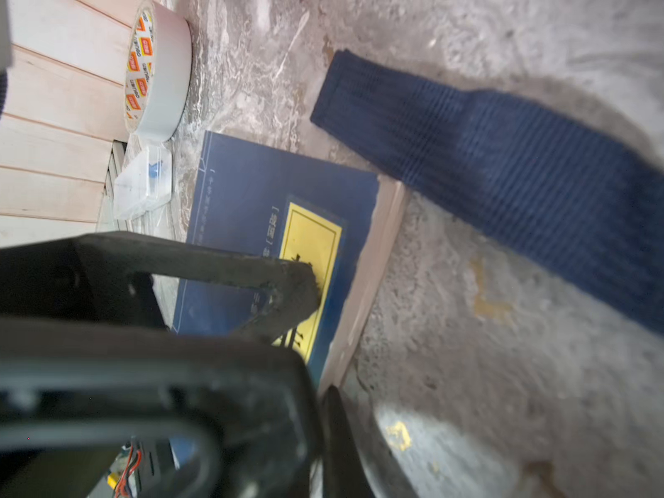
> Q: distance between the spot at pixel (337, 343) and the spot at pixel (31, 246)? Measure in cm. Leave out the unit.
8.6
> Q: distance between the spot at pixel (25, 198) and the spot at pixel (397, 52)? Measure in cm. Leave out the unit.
51.1
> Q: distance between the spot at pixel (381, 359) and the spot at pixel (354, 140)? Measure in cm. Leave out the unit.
6.8
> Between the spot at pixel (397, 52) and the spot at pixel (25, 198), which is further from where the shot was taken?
spot at pixel (25, 198)
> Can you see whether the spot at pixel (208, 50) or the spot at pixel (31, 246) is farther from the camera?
spot at pixel (208, 50)
